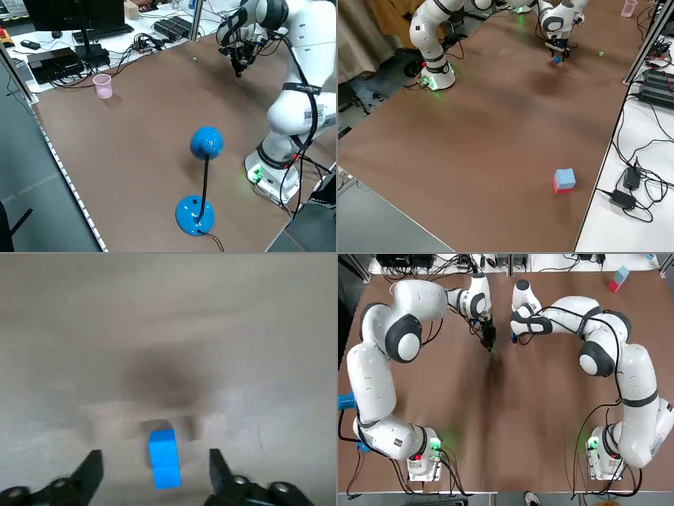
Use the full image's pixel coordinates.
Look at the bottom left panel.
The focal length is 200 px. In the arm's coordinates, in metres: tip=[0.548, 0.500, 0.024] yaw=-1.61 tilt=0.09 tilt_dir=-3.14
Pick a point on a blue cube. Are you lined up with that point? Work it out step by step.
Blue cube: at (164, 461)
Spot straight below the gripper: (157, 452)
Error right in the image ≈ 0.005 m
Error up in the image ≈ -0.001 m
Image right, in the arm's axes = (cos(yaw), sin(yaw)) = (cos(-1.61), sin(-1.61)) = (-0.039, -0.999)
Image up, in the arm's axes = (-sin(yaw), cos(yaw)) = (0.999, -0.039)
Move = error right × image right + error up × image up = 0.005 × (-0.039, -0.999) + (-0.001) × (0.999, -0.039) = (-0.001, -0.005) m
New position = tip + move = (0.548, 0.500) + (-0.001, -0.005) = (0.547, 0.495) m
Length of the move = √((-0.001)² + (-0.005)²) = 0.005 m
Lined up (within 0.02 m)? 0.005 < 0.02, so yes
